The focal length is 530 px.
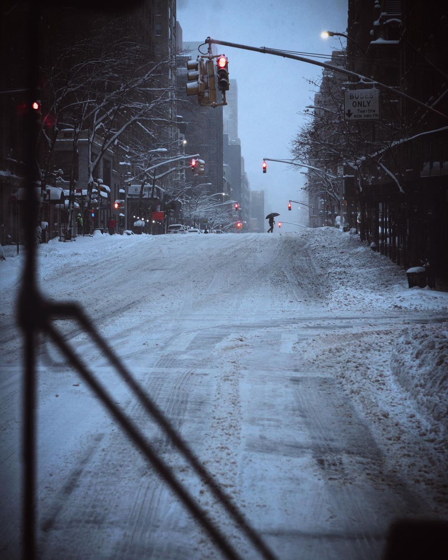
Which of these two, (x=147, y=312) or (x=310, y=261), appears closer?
(x=147, y=312)

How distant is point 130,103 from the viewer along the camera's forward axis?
3030cm

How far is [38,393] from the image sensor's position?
665 cm

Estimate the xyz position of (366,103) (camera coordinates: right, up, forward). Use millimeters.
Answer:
(3949, 4903, 14750)

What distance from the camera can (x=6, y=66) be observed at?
34.5 metres

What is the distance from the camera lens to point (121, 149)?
220 feet

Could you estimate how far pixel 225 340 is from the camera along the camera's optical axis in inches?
394

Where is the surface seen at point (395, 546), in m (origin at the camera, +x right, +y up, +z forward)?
(1.11, -1.72, 3.44)

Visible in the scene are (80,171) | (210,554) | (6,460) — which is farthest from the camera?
(80,171)

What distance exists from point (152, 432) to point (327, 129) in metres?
23.1

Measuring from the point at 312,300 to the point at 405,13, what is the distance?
22.1 meters

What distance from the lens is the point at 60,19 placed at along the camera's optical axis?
27250mm

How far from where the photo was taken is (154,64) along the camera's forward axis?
32.4m

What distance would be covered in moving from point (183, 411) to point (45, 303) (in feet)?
30.9

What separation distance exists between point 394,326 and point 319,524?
25.6ft

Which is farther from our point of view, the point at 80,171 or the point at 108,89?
the point at 80,171

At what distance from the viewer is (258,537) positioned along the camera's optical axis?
3.53 meters

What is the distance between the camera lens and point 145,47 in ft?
92.6

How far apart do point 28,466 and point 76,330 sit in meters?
6.46

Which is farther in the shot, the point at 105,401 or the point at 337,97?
the point at 337,97

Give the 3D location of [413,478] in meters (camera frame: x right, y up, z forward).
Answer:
(1.56, -1.63, 4.37)

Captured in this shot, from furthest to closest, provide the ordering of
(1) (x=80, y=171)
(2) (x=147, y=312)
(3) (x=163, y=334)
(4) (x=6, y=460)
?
(1) (x=80, y=171) → (2) (x=147, y=312) → (3) (x=163, y=334) → (4) (x=6, y=460)

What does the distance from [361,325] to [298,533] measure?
8.05 meters
